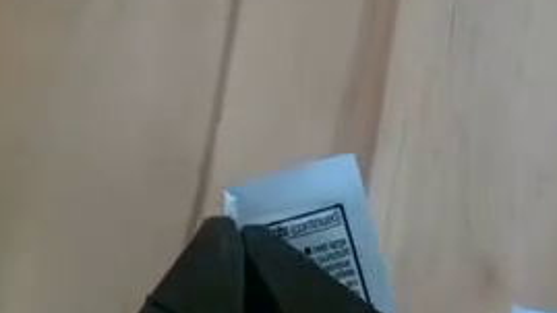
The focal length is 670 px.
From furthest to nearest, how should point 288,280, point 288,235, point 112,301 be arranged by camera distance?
point 112,301 > point 288,235 > point 288,280

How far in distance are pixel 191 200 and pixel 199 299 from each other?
4.21 inches

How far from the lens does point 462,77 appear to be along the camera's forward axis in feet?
0.627

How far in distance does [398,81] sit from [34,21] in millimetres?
103

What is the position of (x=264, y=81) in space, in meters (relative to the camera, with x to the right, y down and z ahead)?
(-0.005, -0.021, 0.187)

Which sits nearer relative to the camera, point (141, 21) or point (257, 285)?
point (257, 285)

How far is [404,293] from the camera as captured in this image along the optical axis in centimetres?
18.5

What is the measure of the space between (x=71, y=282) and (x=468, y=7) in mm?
133

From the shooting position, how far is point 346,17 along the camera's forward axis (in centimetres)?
19.0

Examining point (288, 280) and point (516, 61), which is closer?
point (288, 280)

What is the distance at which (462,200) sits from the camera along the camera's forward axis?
18.8 cm

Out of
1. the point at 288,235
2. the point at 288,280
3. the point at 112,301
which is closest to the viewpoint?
the point at 288,280

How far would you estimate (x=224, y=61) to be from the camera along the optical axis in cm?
18.6

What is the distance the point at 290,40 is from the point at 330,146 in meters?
0.031

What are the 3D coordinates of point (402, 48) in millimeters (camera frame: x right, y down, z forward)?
(33, -30, 191)

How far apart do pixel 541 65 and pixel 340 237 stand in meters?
0.108

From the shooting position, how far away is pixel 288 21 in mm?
189

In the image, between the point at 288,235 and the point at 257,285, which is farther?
the point at 288,235

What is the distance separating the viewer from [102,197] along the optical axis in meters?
0.180

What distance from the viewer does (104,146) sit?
18.1cm

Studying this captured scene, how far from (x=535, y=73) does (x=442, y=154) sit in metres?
0.034

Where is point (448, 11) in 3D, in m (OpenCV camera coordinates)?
(0.046, -0.040, 0.193)

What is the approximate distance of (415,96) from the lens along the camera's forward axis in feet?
0.622
